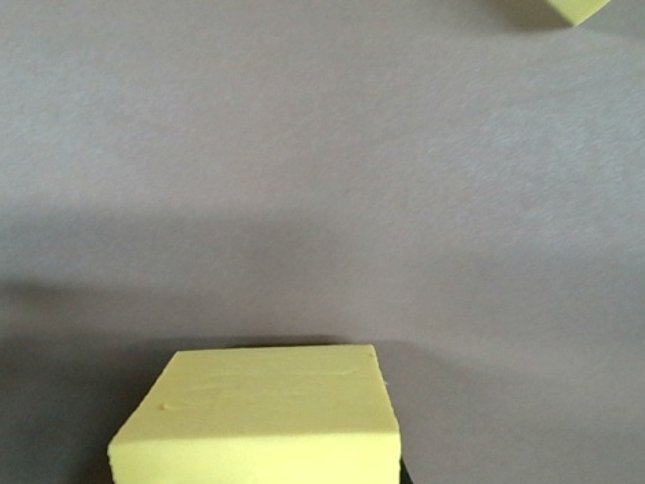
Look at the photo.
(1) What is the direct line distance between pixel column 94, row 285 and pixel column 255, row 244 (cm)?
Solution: 6.1 centimetres
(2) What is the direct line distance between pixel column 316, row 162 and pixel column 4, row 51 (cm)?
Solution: 11.6 centimetres
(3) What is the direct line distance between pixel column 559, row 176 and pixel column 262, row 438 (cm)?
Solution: 13.3 centimetres
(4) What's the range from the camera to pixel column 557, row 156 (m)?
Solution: 0.179 metres
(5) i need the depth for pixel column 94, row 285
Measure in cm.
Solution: 18.8 centimetres
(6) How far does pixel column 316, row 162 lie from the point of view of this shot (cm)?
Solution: 18.2 centimetres
